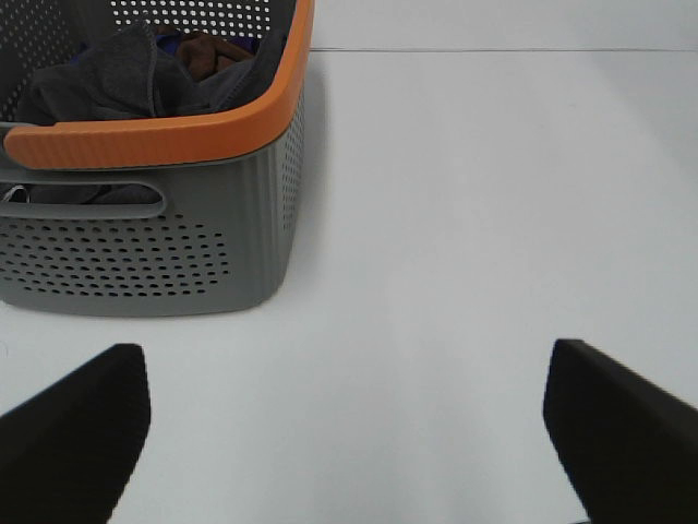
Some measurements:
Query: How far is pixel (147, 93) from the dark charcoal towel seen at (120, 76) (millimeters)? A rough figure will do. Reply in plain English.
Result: The distance is about 34 millimetres.
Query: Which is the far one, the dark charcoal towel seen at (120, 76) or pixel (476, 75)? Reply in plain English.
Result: Pixel (476, 75) is further.
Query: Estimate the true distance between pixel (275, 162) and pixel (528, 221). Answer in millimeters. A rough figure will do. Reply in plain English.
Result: It comes to 280 millimetres.
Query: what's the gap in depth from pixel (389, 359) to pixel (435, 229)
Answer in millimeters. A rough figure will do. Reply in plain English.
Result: About 93 millimetres.
